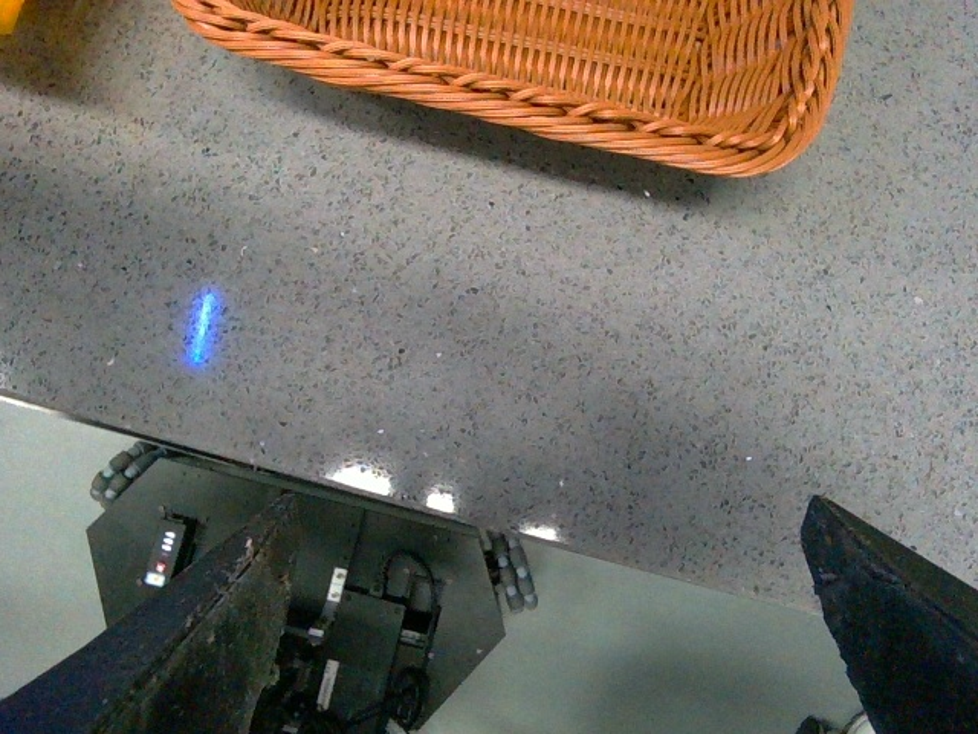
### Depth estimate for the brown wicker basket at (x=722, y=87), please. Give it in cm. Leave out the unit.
26.1

